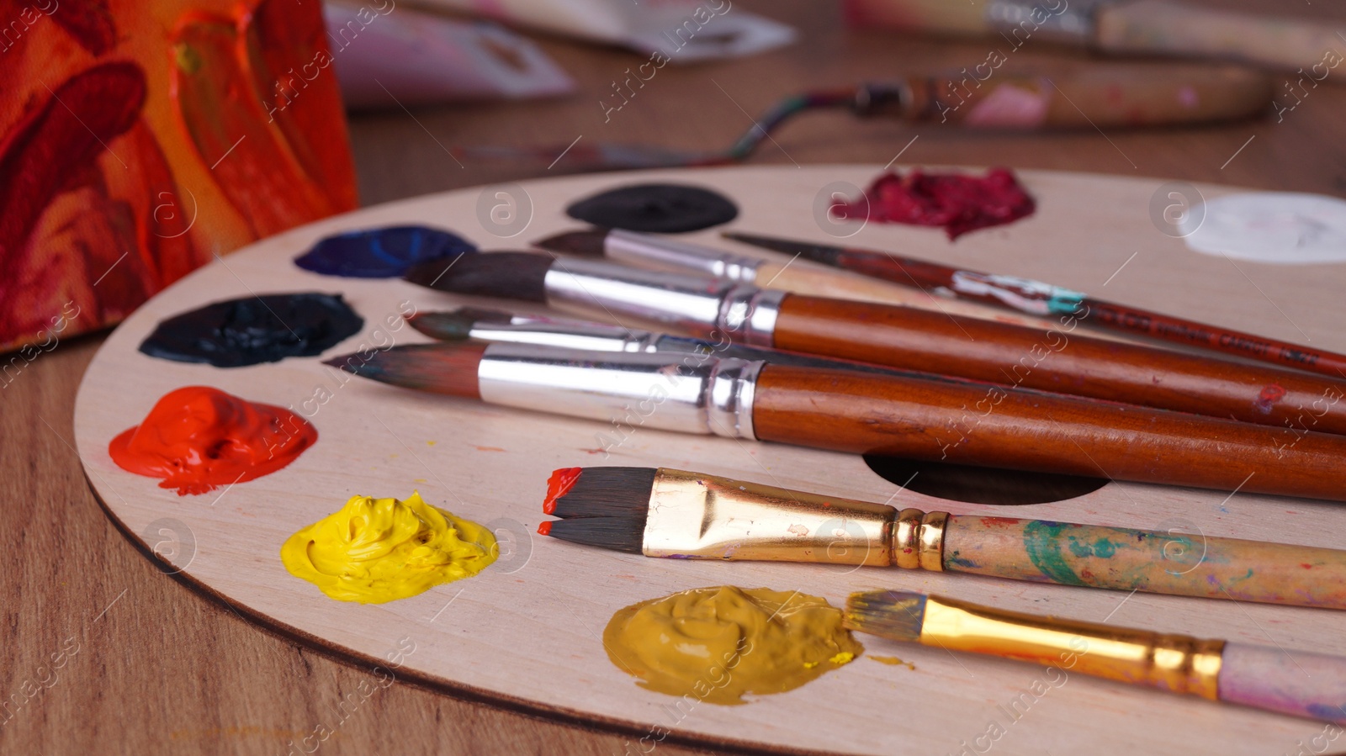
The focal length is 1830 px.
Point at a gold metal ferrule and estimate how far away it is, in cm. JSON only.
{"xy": [784, 525], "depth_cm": 24.5}
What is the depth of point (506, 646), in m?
0.235
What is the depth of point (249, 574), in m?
0.248
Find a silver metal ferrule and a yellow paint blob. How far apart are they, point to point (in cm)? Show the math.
Silver metal ferrule: at (625, 389), depth ≈ 27.0 cm
Yellow paint blob: at (730, 642), depth ≈ 23.0 cm
Gap across the image ≈ 3.5 cm
Depth gap = 27.0 - 23.0 = 4.0 cm
Distance = sqrt(gap across the image^2 + depth gap^2) = sqrt(3.5^2 + 4.0^2) = 5.3 cm
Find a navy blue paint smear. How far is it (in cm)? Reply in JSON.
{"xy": [256, 330], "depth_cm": 30.5}
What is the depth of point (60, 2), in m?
0.307
